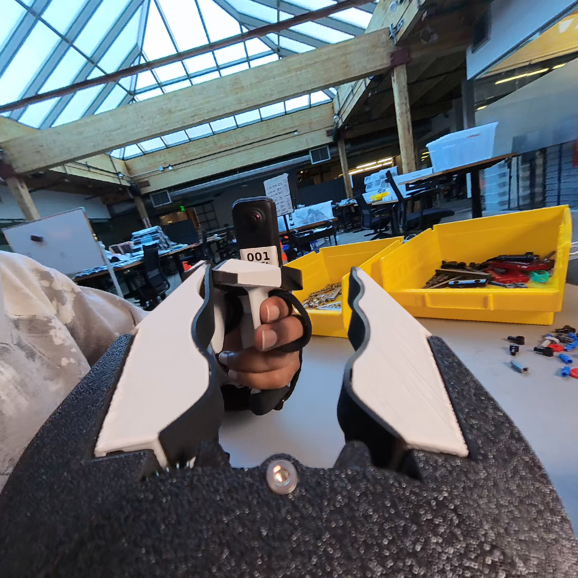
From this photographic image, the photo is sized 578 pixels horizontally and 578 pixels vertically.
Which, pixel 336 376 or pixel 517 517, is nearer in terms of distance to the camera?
pixel 517 517

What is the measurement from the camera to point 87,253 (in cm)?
275.9

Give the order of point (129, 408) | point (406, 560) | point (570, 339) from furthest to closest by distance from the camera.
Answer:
point (570, 339) > point (129, 408) > point (406, 560)

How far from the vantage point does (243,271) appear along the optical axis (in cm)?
15.7

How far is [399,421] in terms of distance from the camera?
0.214 feet

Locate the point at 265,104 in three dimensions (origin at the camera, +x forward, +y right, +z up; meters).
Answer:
(4.927, -0.416, 3.185)

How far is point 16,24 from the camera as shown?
13.065ft

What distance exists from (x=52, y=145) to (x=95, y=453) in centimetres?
654.5

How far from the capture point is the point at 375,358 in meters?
0.082

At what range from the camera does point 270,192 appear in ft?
7.832

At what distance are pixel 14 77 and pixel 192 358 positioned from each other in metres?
7.031

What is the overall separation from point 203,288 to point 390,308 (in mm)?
75

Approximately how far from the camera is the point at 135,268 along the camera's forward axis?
343.3 centimetres

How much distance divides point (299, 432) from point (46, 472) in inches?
9.84

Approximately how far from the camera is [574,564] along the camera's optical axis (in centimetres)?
4.5

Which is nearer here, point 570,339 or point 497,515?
point 497,515

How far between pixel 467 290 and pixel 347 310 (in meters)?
0.158

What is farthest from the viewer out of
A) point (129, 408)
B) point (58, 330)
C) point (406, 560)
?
point (58, 330)

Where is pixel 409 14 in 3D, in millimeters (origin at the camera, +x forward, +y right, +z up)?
(4279, 1758, 4019)

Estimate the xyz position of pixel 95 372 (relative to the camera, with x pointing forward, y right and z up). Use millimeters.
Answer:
(75, -54, -23)

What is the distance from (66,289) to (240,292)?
0.828ft

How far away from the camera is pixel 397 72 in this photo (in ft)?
16.089
